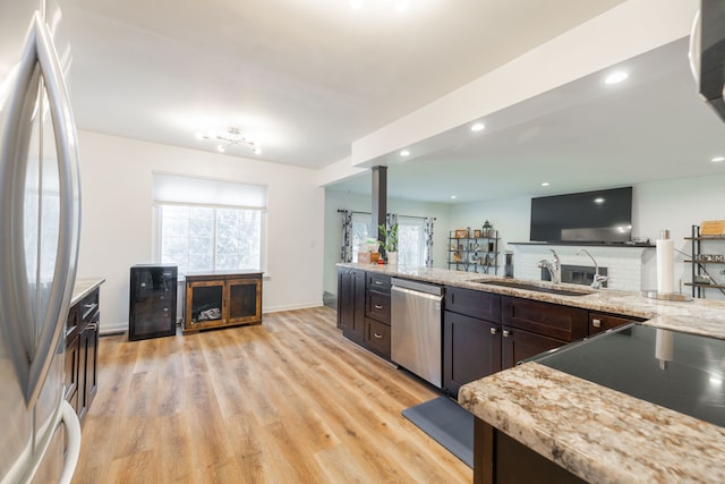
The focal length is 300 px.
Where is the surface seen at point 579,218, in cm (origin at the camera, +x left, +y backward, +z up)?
(-444, -618, 49)

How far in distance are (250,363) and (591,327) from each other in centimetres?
282

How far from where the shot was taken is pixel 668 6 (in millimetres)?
1472

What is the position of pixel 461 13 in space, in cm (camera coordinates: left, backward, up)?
(-57, -175, 133)

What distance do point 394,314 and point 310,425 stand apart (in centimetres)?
123

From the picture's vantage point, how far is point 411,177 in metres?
5.49

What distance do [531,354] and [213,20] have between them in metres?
2.88

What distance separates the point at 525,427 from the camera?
0.50 meters

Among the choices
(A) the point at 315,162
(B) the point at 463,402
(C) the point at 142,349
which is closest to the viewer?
(B) the point at 463,402

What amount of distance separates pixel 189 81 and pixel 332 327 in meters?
3.28

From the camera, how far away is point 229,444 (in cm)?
181

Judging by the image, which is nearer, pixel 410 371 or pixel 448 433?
pixel 448 433

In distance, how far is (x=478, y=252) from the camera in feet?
26.9

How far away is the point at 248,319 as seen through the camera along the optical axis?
4.35 meters

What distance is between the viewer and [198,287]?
4.04 metres

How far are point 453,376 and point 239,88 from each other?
9.89 ft

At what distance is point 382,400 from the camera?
234 centimetres

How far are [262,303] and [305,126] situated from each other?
268 centimetres

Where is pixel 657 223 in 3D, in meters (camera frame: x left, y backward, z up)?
(-5.22, -5.34, 0.32)

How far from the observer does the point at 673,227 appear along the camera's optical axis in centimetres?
516

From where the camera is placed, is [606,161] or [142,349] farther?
[606,161]

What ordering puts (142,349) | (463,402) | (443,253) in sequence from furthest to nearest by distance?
(443,253), (142,349), (463,402)

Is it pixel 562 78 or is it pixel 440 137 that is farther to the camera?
pixel 440 137
